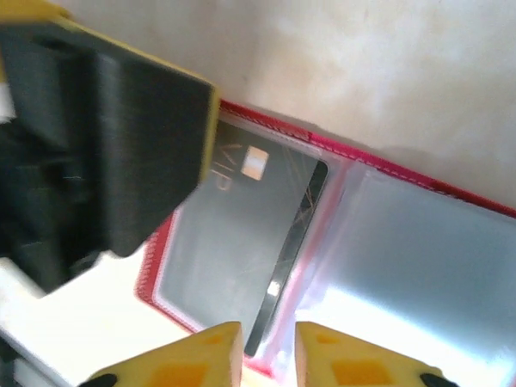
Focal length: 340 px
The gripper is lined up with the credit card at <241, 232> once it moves 0.011 m left and 0.001 m up.
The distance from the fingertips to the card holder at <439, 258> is 0.063 m.
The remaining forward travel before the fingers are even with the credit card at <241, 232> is 0.057 m.
